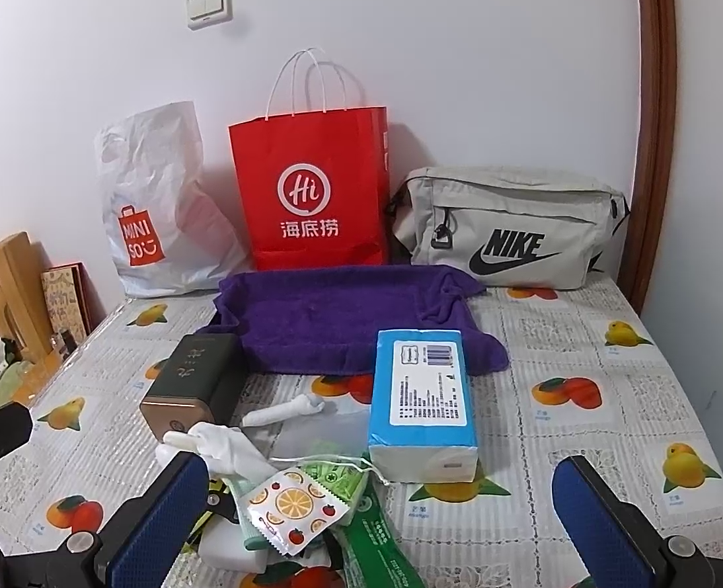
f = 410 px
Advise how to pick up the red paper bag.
Lift it by its white handles.
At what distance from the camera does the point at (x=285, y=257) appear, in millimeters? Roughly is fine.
684 mm from the camera.
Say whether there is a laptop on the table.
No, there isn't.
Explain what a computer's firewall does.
A firewall monitors network traffic and blocks connections that aren't allowed by its rules.
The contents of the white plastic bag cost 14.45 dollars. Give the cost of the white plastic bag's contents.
14.45 dollars
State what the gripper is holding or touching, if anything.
The gripper doesn't appear to be holding anything; its jaws are open.
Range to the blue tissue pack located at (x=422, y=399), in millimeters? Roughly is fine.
Roughly 343 mm.
